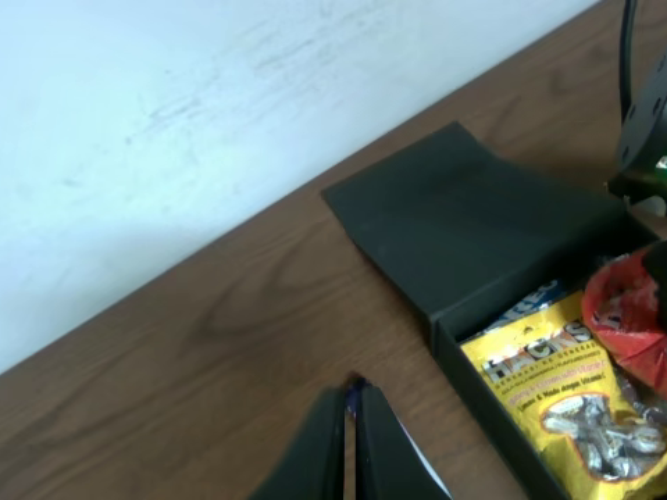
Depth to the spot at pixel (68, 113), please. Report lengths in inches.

16.1

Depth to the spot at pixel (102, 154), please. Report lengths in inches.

17.6

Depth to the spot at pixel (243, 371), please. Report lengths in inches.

17.7

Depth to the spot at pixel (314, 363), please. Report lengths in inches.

17.3

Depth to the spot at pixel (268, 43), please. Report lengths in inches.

18.5

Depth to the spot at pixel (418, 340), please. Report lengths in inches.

17.1

